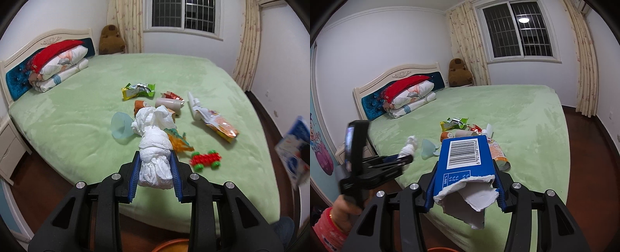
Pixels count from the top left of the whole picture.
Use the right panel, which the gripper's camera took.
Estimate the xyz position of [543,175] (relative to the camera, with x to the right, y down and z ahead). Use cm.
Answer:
(20.6, 10.6, 25.6)

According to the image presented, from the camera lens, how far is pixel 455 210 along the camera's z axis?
91mm

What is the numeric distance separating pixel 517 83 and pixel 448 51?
172.5 cm

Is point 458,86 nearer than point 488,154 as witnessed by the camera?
No

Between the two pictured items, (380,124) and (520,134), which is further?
(380,124)

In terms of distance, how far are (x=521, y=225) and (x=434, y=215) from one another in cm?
26.9

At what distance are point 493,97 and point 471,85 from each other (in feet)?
5.43

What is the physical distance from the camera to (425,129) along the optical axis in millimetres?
685

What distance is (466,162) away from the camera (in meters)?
0.10

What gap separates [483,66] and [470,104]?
1674 mm

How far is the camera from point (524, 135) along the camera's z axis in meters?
0.42

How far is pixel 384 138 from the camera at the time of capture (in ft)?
2.29

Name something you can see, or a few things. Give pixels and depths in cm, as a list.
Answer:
- torn blue cardboard carton [466,155]: 10.7 cm

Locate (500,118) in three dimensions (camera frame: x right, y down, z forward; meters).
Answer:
(0.183, -0.087, 0.606)

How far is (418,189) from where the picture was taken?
2.73 inches

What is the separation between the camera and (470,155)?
4.17 inches

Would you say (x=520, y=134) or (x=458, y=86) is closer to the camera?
(x=520, y=134)

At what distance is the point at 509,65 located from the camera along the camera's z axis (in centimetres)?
195.4
